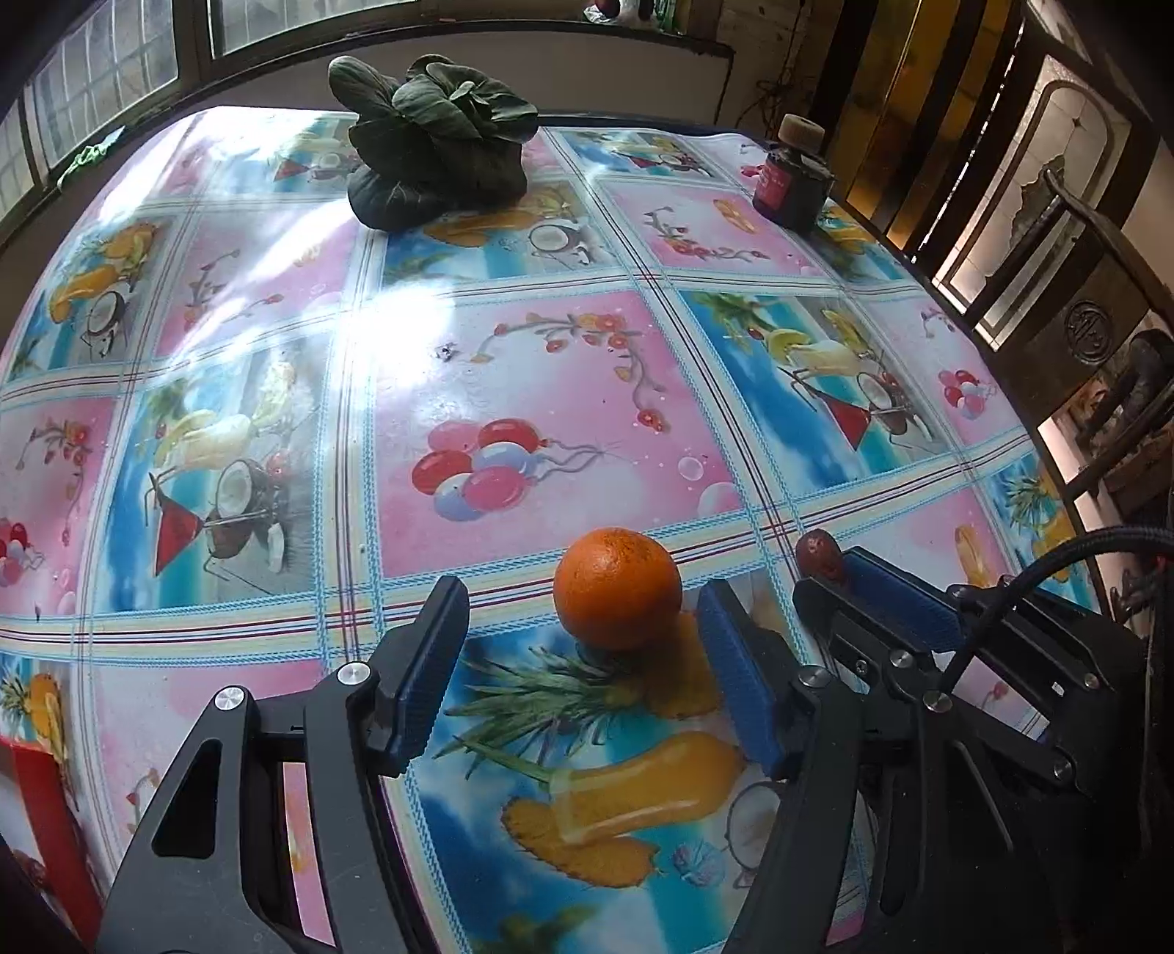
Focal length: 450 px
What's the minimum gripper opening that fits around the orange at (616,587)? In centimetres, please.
3 centimetres
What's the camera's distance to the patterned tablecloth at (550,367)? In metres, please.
0.18 metres
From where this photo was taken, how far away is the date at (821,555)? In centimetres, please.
14 centimetres
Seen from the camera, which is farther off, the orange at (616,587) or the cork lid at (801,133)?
the cork lid
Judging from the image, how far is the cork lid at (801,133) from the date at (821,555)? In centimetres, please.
31 centimetres
